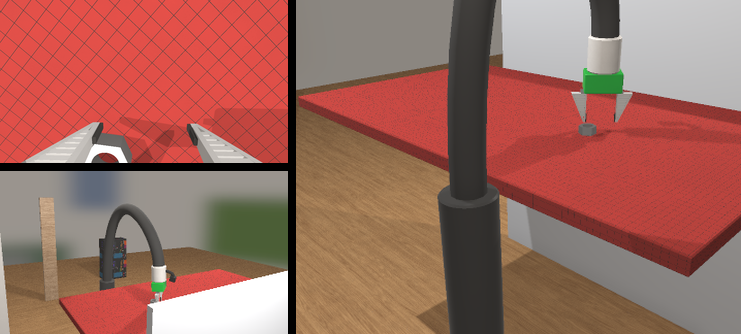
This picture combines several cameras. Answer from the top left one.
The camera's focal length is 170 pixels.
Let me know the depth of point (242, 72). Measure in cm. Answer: Close to 12.8cm.
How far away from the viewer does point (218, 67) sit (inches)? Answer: Point (218, 67) sits about 5.0in away.
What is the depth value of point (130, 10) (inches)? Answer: It's about 4.7in away.
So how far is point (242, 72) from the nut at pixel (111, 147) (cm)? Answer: That's roughly 11.1cm.
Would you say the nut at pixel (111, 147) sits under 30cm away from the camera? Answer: Yes
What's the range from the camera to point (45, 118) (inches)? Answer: Its depth is about 5.4in.
